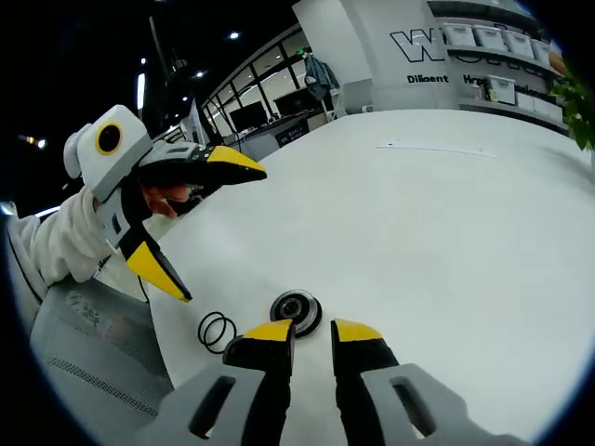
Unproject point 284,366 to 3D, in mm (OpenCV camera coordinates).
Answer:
(-8, 53, 62)

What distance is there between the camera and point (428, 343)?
0.105 m

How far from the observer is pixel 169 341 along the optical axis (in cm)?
17.6

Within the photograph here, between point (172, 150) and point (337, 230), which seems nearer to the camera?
point (172, 150)

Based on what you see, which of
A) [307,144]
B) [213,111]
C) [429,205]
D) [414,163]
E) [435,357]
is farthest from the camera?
[213,111]

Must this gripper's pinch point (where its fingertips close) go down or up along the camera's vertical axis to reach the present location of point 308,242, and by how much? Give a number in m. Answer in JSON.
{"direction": "up", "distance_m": 0.044}

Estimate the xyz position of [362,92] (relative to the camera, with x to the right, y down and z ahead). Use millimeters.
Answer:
(626, -1556, 1797)

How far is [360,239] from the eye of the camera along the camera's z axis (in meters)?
0.216

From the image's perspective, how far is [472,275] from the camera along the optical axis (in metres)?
0.125

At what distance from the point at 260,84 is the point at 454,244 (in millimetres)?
4402

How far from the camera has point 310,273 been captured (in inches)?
7.94

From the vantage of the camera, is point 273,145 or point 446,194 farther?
point 273,145

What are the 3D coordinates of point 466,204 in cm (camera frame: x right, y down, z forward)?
(20.2, -3.0, 18.9)

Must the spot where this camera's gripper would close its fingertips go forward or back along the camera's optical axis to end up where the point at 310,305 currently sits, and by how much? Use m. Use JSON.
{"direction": "forward", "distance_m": 0.026}

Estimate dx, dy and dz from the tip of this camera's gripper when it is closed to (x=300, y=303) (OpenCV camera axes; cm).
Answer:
(-0.9, 0.0, 2.9)

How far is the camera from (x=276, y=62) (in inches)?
106.31

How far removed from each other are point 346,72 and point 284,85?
1.789 meters

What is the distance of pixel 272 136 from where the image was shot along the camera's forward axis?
6.391ft

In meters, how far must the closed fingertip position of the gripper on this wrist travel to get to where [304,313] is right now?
0.023

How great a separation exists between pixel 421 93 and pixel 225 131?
15.239 ft

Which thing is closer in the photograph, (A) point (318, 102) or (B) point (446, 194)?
(B) point (446, 194)

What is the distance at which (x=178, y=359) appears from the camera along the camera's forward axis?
15.3 centimetres

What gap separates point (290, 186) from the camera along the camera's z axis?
0.405 m

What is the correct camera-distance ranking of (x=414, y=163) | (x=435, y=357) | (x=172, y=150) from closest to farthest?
(x=435, y=357), (x=172, y=150), (x=414, y=163)

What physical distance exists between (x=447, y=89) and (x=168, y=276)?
2608 mm

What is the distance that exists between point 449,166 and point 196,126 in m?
0.870

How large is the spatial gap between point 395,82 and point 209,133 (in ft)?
7.141
